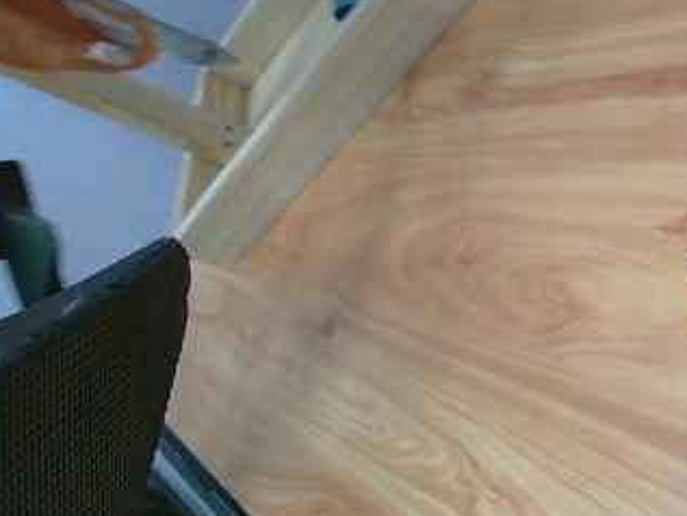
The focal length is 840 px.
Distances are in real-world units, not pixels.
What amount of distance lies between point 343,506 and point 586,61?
0.250 meters

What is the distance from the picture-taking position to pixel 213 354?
669 millimetres

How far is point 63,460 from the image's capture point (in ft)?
0.363

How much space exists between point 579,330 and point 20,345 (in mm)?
265

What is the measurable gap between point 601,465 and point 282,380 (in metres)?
0.276

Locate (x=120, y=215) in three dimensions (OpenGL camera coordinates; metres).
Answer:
(-0.218, 0.044, -0.862)

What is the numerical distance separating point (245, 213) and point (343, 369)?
211mm

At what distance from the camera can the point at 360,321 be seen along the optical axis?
0.489 m

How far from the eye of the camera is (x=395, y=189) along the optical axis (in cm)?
51.6

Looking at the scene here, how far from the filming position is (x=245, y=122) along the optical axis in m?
0.802

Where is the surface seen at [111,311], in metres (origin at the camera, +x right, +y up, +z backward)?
(-0.032, -0.007, -0.123)

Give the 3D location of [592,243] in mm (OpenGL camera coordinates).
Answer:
(104, 6, -344)

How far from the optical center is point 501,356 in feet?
1.215

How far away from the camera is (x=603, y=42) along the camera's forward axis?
1.270ft

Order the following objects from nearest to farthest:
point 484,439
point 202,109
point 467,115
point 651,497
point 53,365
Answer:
point 53,365 → point 651,497 → point 484,439 → point 467,115 → point 202,109

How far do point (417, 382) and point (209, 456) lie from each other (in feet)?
0.761

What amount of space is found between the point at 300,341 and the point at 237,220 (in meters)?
0.152

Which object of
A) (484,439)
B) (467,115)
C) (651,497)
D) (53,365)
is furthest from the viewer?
(467,115)

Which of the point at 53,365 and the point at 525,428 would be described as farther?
the point at 525,428

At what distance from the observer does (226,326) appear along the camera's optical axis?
66.5 cm

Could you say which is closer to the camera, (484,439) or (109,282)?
(109,282)

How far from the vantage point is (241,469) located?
55.0 centimetres

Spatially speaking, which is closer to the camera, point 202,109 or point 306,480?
point 306,480
